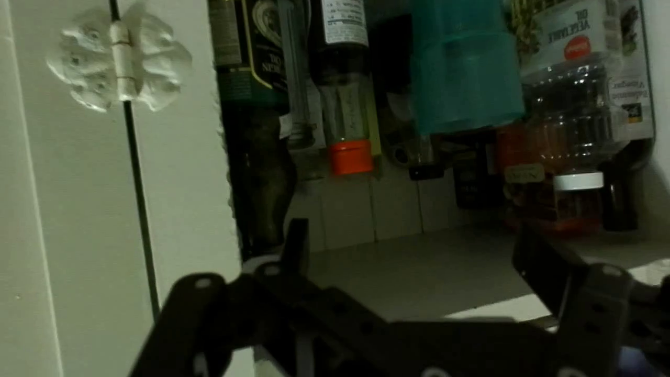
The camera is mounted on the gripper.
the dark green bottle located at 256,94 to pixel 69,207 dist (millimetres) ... 133
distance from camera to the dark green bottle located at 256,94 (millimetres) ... 270
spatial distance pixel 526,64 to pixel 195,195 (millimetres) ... 353
